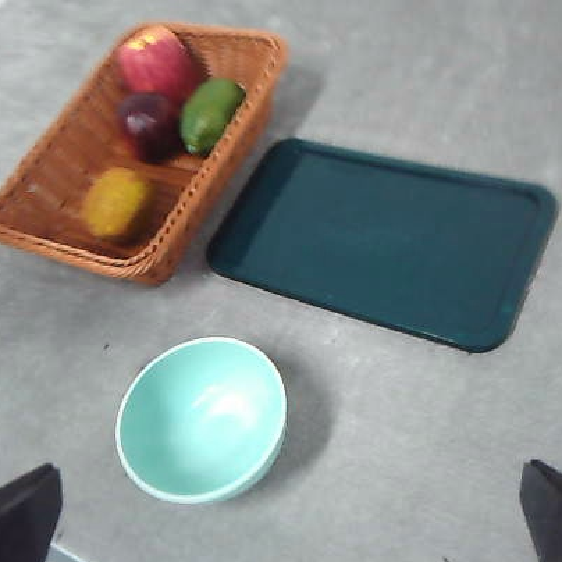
- Which of the dark tray at (384, 241) or the yellow-brown fruit would a compact lightbox less easily hold for photographing?
- The dark tray.
- A crop window starts centred on the image; to bring it closer to the yellow-brown fruit, should it slide right or left?
- Left.
